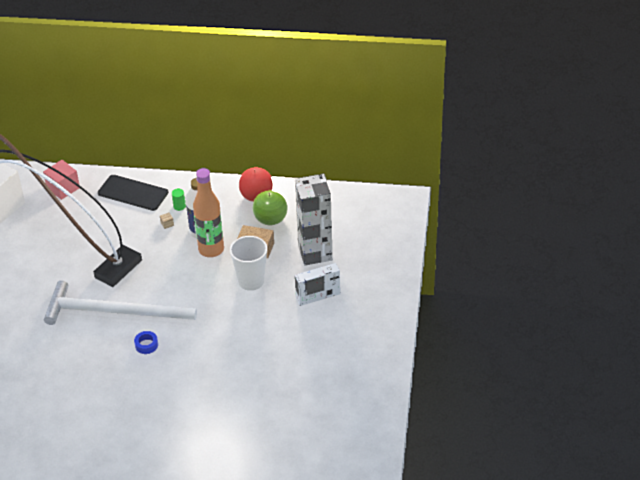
Prompt: Range to the box at <314, 219>?
Response: Approx. 3.07 meters

Prompt: Range to the cup at <249, 261>?
Response: Approx. 3.04 meters

Prompt: Range to the point at <632, 419>?
Response: Approx. 3.72 meters

Prompt: Range to the hammer at <110, 307>?
Response: Approx. 3.06 meters

Prompt: Range to the point at <150, 108>?
Response: Approx. 3.69 meters

Prompt: Range to the point at <107, 433>?
Response: Approx. 2.84 meters

Prompt: What's the camera depth reading for the point at <321, 242>?
Response: Approx. 3.13 meters

